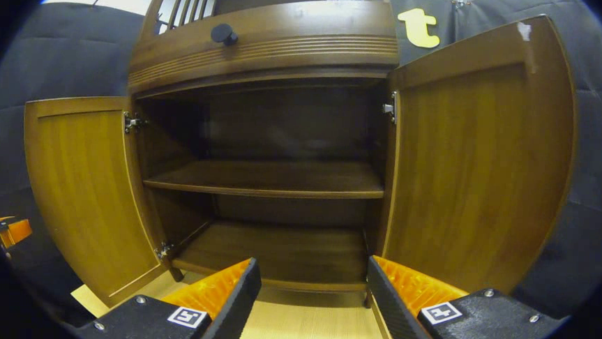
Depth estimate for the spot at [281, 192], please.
The spot at [281, 192] is at a depth of 37.0cm.
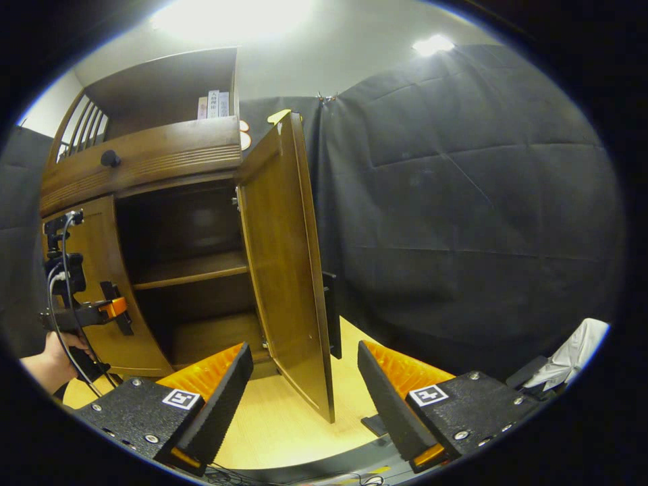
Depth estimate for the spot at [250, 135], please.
The spot at [250, 135] is at a depth of 99.1cm.
